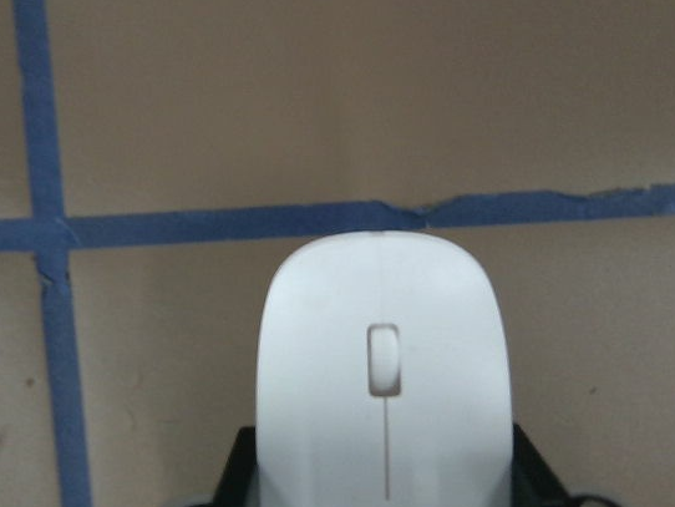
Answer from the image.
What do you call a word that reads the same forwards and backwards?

A palindrome

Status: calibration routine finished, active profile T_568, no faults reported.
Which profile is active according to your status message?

T_568

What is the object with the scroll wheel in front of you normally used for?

Controlling a computer's pointer

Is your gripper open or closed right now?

My gripper is open, with its fingers apart on either side of the mouse.

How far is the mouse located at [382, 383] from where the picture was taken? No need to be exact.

0.13 m

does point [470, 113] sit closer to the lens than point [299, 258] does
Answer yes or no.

no

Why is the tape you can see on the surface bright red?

It isn't red; the tape is blue.

